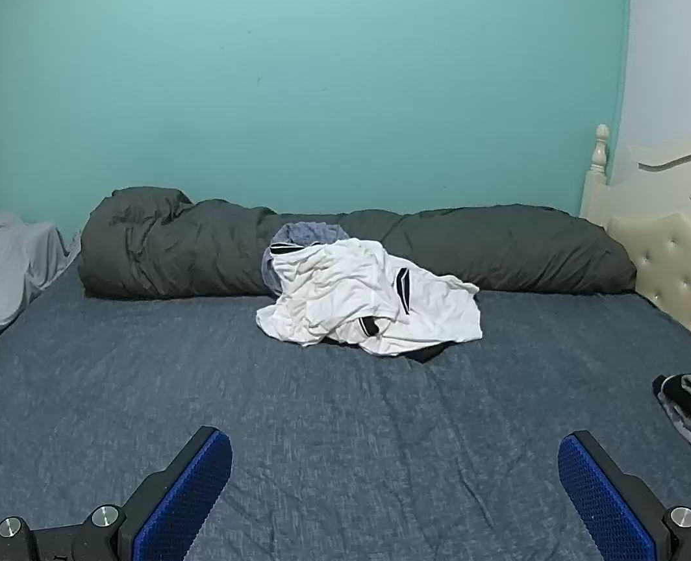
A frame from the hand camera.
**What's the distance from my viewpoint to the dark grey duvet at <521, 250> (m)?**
approx. 1.084 m

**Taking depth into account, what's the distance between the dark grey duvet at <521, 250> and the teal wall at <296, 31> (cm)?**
approx. 99.0 cm

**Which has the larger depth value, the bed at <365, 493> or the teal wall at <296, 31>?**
the teal wall

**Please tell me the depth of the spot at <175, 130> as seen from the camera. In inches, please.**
approx. 47.1 in

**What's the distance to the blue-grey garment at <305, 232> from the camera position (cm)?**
approx. 107.0 cm

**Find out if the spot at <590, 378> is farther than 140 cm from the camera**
nope

